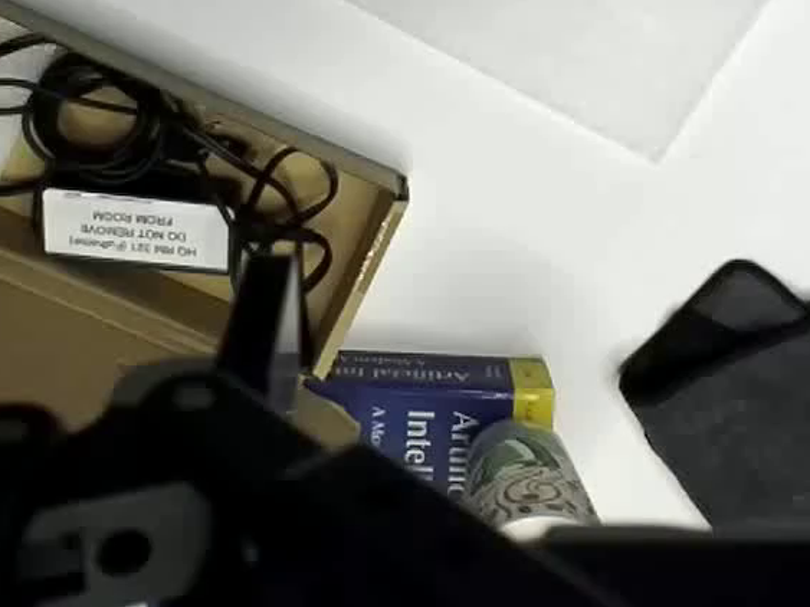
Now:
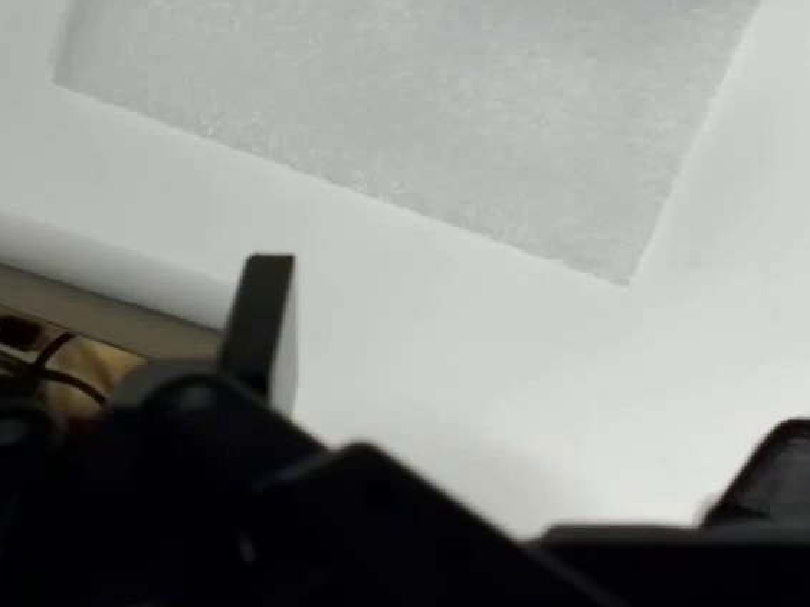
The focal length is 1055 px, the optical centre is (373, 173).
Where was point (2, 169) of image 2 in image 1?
[241, 29]
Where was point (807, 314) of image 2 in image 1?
[760, 194]
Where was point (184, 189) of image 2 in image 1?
[372, 61]
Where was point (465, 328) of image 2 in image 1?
[544, 179]
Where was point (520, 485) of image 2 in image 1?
[557, 286]
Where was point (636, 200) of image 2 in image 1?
[671, 109]
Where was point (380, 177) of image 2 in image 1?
[509, 72]
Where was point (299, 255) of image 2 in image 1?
[443, 117]
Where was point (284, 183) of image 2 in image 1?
[443, 67]
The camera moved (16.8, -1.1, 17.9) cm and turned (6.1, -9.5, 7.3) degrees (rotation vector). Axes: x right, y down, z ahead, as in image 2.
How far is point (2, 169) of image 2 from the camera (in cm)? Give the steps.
Match in image 1: (241, 29)
Lens distortion: small
Corrected for the turn = (241, 29) rotated by (-6.1, 9.5, -7.3) degrees = (407, 149)
Parallax in x = 407 − 2 = 405 px
Pixels from centre = 407 − 373 = 34 px
Depth = (focal length × move right − pixels from centre × move ahead) / parallax = (1055 × 16.8 − 34 × 17.9) / 405 = (17724 − 608.6) / 405 = 17115.4 / 405 = 42.3 cm
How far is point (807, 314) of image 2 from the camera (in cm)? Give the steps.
Match in image 1: (760, 194)
Lens distortion: small
Corrected for the turn = (760, 194) rotated by (-6.1, 9.5, -7.3) degrees = (983, 248)
Parallax in x = 983 − 807 = 176 px
Pixels from centre = 983 − 373 = 610 px
Depth = (focal length × move right − pixels from centre × move ahead) / parallax = (1055 × 16.8 − 610 × 17.9) / 176 = (17724 − 10919) / 176 = 6805 / 176 = 38.7 cm
